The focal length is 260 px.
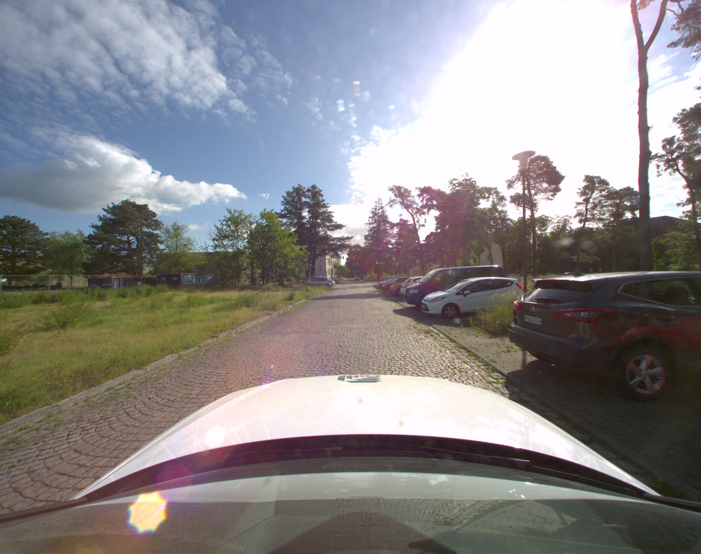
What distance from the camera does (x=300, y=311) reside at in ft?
40.0

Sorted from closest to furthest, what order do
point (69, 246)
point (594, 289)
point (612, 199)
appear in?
1. point (594, 289)
2. point (612, 199)
3. point (69, 246)

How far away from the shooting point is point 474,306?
965cm

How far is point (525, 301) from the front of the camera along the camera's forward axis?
429 centimetres

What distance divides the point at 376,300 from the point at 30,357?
1362cm

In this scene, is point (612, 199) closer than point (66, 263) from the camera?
Yes

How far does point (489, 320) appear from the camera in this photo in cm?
780

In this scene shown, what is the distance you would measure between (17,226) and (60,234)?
892cm

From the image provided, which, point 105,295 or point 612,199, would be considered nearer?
point 105,295

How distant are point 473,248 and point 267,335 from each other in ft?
145

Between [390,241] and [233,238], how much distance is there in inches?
1937

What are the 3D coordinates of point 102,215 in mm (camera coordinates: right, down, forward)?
(-50703, -11832, 52587)

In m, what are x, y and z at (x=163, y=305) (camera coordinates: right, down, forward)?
(-8.73, 1.34, 11.95)

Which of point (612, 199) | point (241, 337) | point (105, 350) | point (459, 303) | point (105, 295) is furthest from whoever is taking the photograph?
point (612, 199)

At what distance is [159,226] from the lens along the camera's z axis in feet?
212

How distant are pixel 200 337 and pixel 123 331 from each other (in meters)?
2.96

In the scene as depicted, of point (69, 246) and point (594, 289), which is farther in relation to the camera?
point (69, 246)

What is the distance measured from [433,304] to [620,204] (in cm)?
6156

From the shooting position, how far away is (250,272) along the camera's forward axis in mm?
34917

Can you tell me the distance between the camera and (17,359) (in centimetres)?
473

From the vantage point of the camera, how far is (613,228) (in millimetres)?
51805

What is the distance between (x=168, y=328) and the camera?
25.7 feet

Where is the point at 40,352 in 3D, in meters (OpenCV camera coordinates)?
(-6.73, 1.62, 5.61)
